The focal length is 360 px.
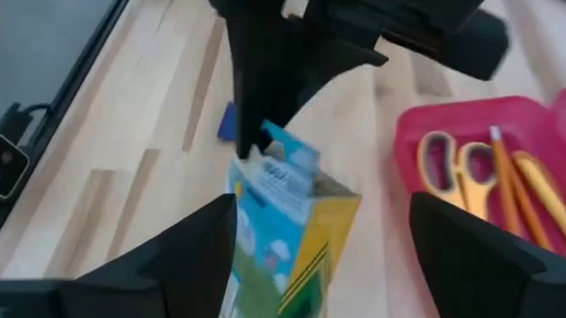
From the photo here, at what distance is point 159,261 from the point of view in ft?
0.22

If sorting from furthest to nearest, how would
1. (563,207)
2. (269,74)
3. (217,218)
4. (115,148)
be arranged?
(115,148), (563,207), (269,74), (217,218)

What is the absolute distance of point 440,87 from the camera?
381 mm

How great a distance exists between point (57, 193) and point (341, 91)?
29.3cm

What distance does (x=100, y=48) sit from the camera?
421mm

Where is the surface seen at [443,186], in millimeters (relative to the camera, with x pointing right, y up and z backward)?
(140, -24, -308)

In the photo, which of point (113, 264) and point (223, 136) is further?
point (223, 136)

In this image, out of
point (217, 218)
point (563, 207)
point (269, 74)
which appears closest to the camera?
point (217, 218)

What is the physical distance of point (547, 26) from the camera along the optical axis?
432 millimetres

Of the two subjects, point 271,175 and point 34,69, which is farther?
point 34,69

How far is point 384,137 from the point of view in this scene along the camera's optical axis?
0.35m

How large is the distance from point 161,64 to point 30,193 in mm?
188

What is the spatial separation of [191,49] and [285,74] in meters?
0.30

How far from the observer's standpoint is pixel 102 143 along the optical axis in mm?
347

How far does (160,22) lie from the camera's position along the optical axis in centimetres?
44.8

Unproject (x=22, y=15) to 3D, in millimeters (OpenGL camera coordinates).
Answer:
(-1357, 746, -1801)

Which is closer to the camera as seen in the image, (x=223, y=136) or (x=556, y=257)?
(x=556, y=257)

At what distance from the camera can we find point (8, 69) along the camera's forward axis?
1.58 metres

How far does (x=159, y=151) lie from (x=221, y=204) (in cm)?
26.6

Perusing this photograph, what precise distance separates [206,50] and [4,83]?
1.60 m

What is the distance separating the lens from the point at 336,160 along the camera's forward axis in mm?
333

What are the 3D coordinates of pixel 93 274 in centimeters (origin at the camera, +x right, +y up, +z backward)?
(-3.2, -2.0, -6.1)

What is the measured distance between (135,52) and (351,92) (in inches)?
10.24
